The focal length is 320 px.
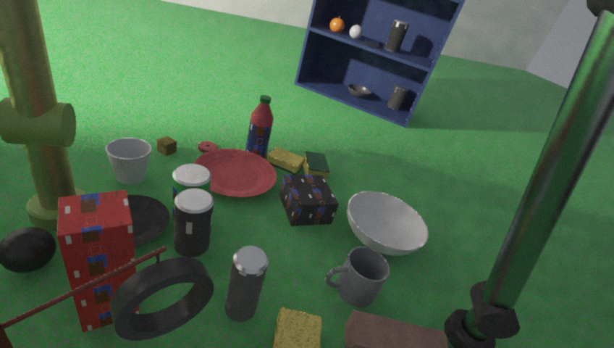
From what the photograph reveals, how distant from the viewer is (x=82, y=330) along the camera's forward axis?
0.455 meters

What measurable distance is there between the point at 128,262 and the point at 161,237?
8.39 inches

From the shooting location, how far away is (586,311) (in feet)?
2.476

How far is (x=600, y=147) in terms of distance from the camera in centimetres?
200.8

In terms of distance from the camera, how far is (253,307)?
0.516 metres

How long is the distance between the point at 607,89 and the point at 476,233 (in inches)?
25.28

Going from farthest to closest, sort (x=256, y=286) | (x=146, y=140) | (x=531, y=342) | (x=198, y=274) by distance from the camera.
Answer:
(x=146, y=140) > (x=531, y=342) > (x=256, y=286) > (x=198, y=274)

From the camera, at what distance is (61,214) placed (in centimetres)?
37.4

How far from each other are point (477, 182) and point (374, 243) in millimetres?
702

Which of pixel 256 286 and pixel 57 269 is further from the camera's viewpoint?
pixel 57 269

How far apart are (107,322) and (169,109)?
741mm

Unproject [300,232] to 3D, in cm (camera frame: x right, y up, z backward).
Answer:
(-1.6, -13.5, -73.5)

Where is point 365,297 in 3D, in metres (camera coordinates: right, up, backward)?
(0.108, -0.230, -0.591)

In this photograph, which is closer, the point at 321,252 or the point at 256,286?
the point at 256,286

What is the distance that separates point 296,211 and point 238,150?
30.1 cm

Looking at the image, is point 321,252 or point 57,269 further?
point 321,252

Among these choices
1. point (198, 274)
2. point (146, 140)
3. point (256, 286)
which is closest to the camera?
point (198, 274)

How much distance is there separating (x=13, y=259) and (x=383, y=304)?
2.033ft

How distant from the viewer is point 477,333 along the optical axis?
563 mm

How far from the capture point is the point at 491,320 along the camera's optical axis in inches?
20.64

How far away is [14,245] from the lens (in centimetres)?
47.2

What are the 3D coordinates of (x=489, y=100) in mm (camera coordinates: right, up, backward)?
(1336, 537, -2325)

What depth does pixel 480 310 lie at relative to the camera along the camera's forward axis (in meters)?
0.537
